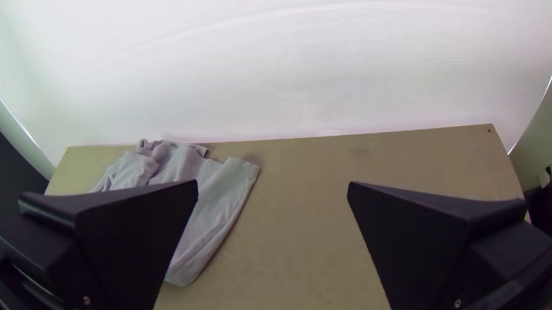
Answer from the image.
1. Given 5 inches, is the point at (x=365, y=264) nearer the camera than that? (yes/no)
No
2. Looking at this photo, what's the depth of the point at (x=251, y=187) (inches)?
15.7
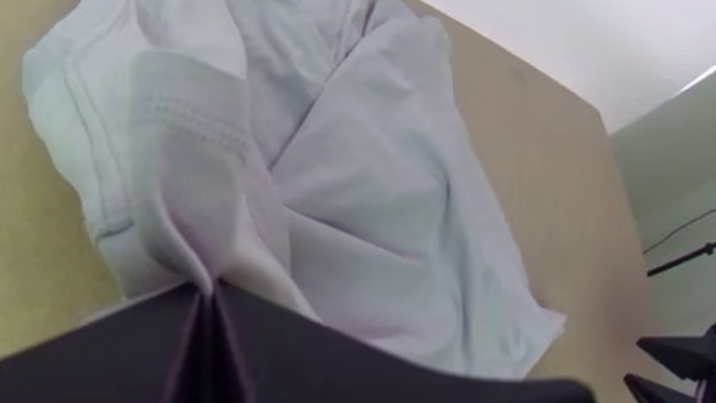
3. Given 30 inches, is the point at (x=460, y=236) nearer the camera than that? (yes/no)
Yes
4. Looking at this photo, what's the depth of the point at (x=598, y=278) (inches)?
27.8
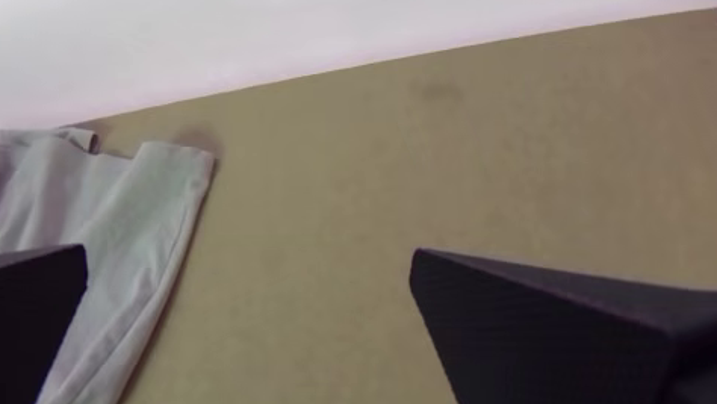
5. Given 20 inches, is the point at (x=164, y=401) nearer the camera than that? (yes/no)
Yes
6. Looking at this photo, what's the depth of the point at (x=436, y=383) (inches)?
11.6
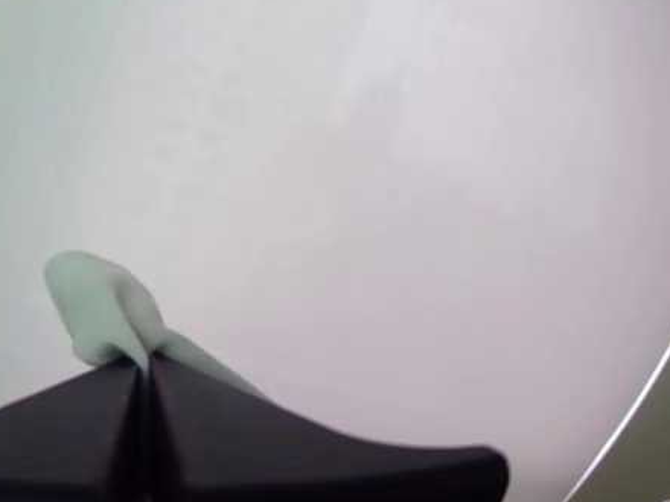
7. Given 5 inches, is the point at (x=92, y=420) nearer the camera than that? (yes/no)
Yes
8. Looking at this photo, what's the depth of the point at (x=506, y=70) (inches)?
23.5
